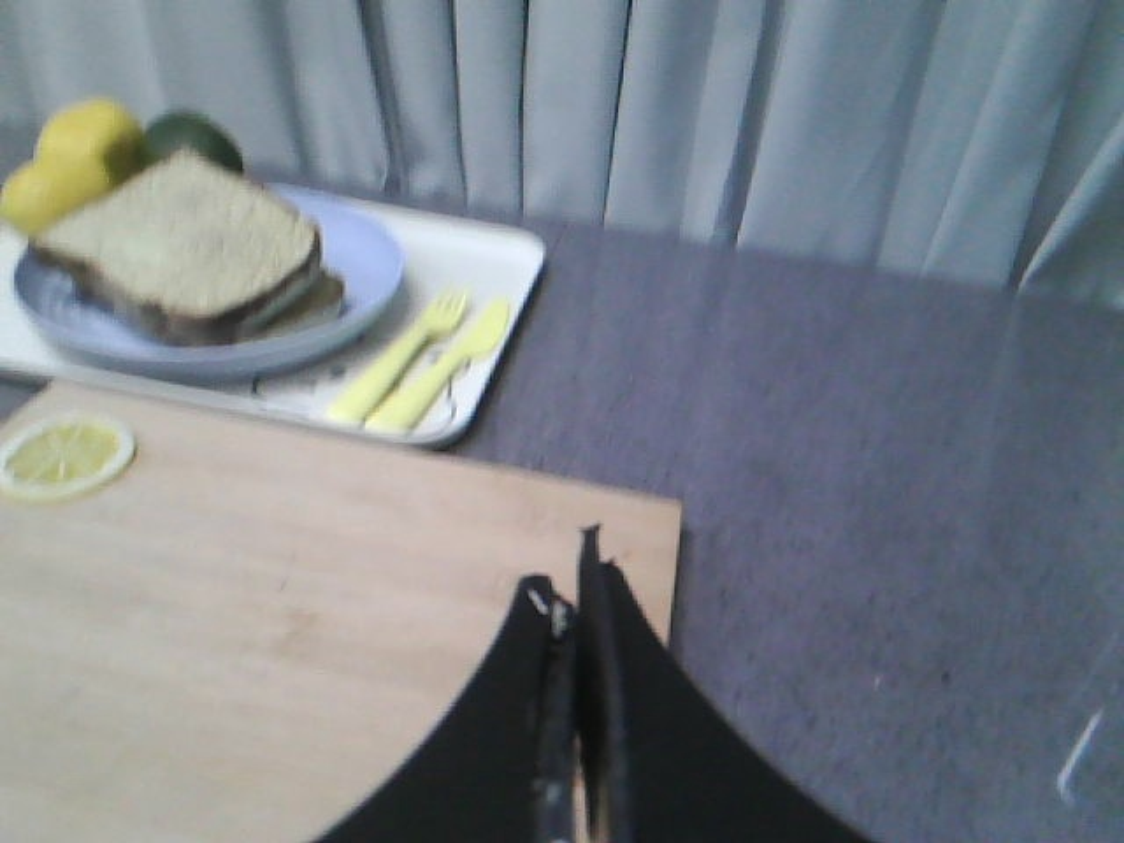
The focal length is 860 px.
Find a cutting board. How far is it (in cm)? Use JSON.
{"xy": [243, 624], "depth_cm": 33.4}
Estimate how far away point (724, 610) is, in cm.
38.7
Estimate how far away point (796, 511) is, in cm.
45.0
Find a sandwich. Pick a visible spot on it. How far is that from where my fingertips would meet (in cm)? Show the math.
Where the fingertips would meet: pixel (578, 638), depth ≈ 11.7 cm
Sandwich: pixel (194, 253), depth ≈ 49.8 cm
Ahead = object depth - fingertip depth = 49.8 - 11.7 = 38.1 cm
Right of the fingertips ≈ -21.0 cm
Down from the fingertips ≈ -11.6 cm
Distance = sqrt(ahead^2 + right^2 + down^2) = sqrt(38.1^2 + (-21.0)^2 + (-11.6)^2) = 45.0 cm
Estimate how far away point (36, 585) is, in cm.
34.1
